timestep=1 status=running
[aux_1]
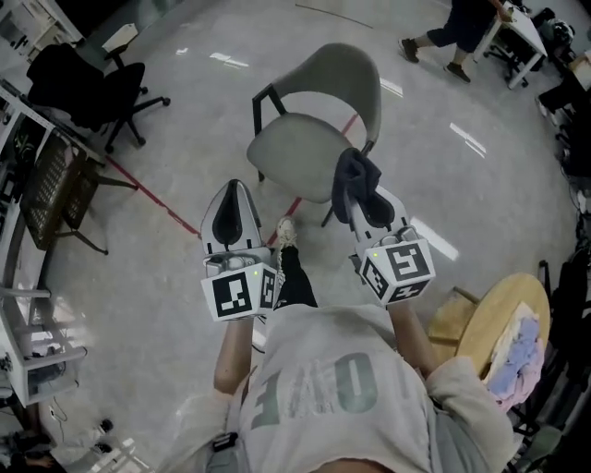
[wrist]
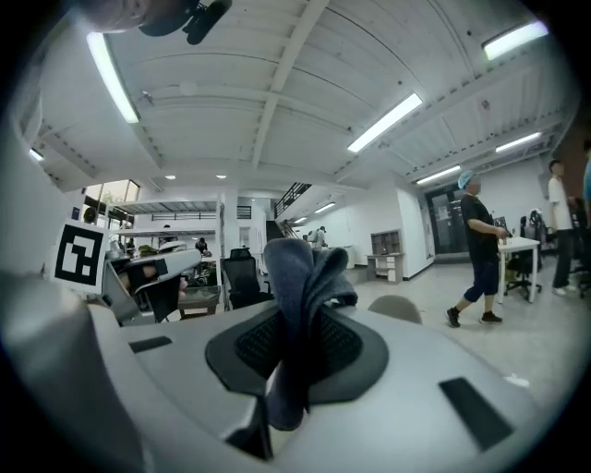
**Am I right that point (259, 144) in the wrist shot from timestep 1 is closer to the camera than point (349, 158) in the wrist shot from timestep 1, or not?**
yes

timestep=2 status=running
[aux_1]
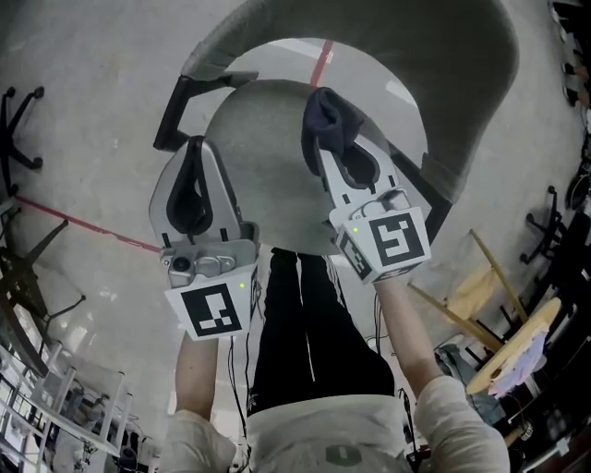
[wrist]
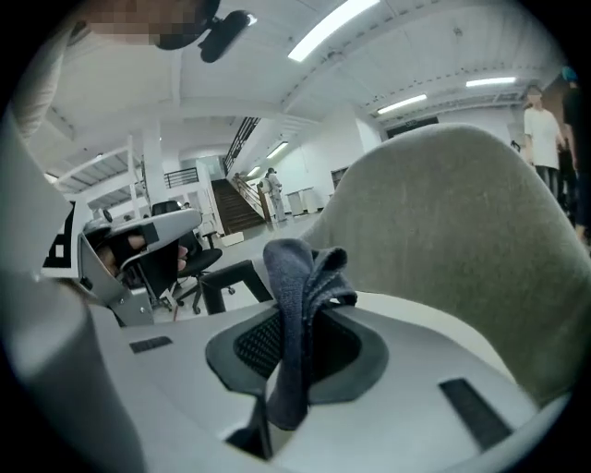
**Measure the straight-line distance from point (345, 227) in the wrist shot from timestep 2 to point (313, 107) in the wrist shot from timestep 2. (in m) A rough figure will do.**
3.8 meters or so.

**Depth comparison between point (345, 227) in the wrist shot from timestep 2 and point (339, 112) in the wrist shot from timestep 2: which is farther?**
Point (339, 112) in the wrist shot from timestep 2 is more distant.

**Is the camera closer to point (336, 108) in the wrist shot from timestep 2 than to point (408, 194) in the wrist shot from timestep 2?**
no

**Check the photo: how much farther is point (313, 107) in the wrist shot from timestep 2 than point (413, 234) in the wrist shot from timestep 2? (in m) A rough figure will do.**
It's 2.5 meters farther away.

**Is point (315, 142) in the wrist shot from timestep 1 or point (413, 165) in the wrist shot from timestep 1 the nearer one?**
It's point (315, 142) in the wrist shot from timestep 1.

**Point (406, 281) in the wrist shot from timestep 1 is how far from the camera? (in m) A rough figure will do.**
2.8 meters or so.

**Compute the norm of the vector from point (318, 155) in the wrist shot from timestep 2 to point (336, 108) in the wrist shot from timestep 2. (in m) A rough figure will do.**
I'd say 1.3 meters.

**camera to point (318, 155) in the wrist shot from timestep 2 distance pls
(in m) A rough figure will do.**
3.6 meters or so.

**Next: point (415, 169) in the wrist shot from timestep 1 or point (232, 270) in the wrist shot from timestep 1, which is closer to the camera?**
Point (232, 270) in the wrist shot from timestep 1 is closer to the camera.

